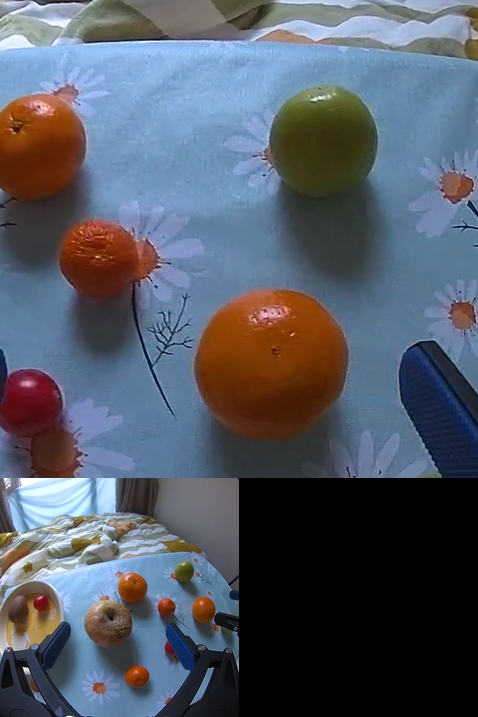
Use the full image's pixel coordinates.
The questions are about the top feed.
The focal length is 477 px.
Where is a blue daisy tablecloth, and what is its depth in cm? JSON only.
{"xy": [220, 87], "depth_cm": 28.7}
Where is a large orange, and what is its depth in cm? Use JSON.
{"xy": [270, 362], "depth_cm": 15.6}
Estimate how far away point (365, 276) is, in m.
0.22
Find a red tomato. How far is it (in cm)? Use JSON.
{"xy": [29, 402], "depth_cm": 18.0}
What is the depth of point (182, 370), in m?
0.20
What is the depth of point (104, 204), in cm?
25.3
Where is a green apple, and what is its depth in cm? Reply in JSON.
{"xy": [323, 141], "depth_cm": 20.9}
